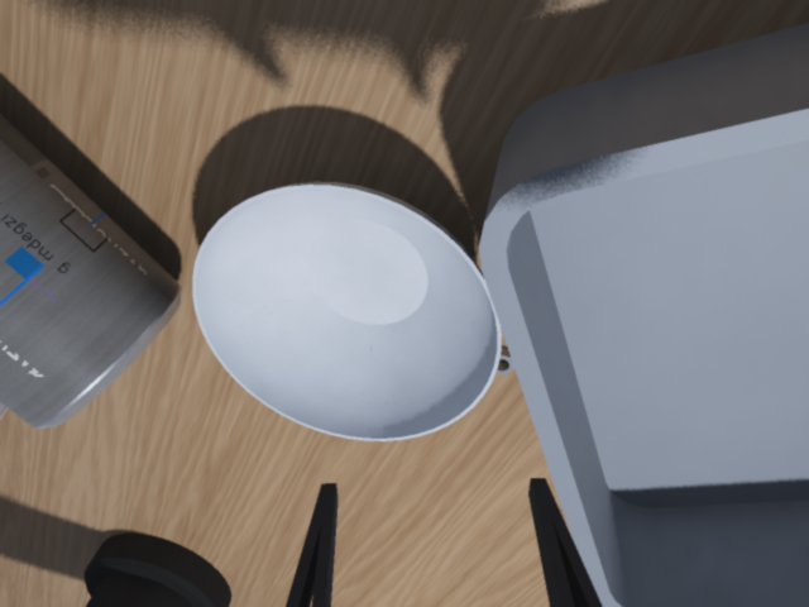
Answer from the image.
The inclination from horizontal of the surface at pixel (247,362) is 62°.
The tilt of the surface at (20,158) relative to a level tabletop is 77°.
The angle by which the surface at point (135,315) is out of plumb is 13°.
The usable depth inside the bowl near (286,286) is 34 millimetres.
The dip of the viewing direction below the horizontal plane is 52°.
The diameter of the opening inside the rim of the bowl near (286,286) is 106 millimetres.
